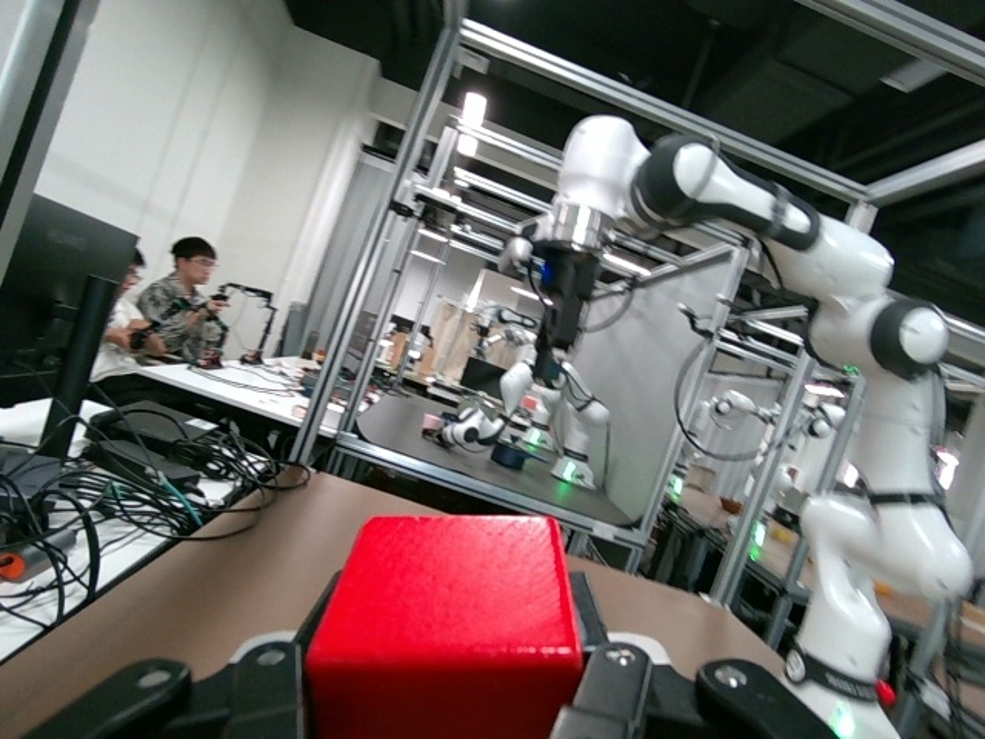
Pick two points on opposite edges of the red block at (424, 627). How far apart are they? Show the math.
Actual span ≈ 4.8 cm
Edge pixels: (319, 627), (576, 627)
Span in pixels = 576 - 319 = 257 px
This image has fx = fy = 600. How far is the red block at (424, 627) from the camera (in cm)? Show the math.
Distance = focal length · actual span / span in pixels = 600 · 4.8 / 257 = 11.2 cm
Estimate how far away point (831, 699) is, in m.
0.88
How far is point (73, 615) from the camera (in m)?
0.66
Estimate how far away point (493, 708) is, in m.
0.10
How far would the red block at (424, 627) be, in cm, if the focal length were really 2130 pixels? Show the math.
Distance = focal length · actual span / span in pixels = 2130 · 4.8 / 257 = 39.8 cm
